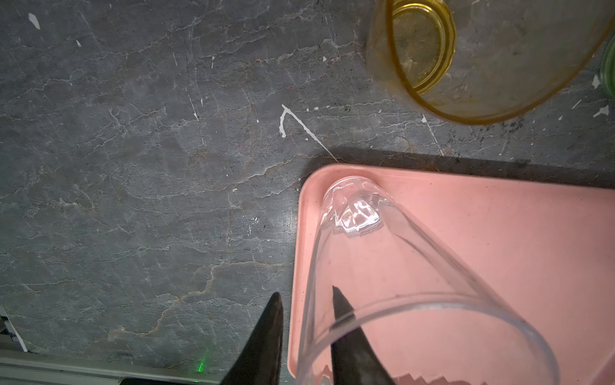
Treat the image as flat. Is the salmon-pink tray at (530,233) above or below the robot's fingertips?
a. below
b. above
b
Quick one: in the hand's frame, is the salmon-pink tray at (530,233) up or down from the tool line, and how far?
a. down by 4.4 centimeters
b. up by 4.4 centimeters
a
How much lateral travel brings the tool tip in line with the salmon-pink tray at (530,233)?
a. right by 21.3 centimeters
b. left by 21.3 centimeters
a
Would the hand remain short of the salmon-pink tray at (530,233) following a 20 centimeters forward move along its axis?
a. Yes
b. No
b
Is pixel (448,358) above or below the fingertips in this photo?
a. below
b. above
a
